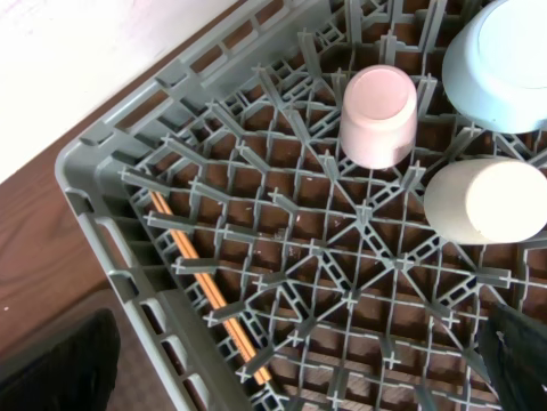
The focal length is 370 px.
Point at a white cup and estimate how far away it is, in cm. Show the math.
Pixel: (488, 195)
Edges: (488, 159), (488, 243)
Size in pixels = 243 - 159 = 84 px
True size ≈ 5.9 cm
Distance from the camera = focal length × true size / size in pixels = 370 × 5.9 / 84 = 26.0 cm
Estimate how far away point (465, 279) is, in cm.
34.5
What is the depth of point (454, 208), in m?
0.28
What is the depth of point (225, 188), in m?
0.42
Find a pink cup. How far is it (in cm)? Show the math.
Pixel: (377, 135)
Edges: (342, 117), (416, 117)
Size in pixels = 416 - 342 = 74 px
True size ≈ 5.9 cm
Distance from the camera = focal length × true size / size in pixels = 370 × 5.9 / 74 = 29.5 cm
